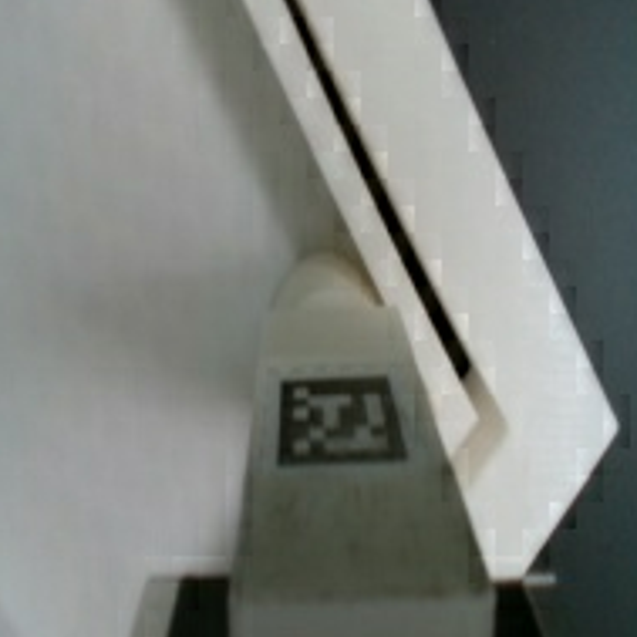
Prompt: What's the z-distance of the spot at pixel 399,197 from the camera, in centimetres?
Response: 11.9

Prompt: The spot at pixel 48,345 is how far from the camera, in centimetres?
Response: 14.6

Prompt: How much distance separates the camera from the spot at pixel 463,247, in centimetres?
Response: 12.1

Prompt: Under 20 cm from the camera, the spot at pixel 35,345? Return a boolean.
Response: True

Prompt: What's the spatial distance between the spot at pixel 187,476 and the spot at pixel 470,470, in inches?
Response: 3.1

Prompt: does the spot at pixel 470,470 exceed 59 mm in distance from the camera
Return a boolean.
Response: True

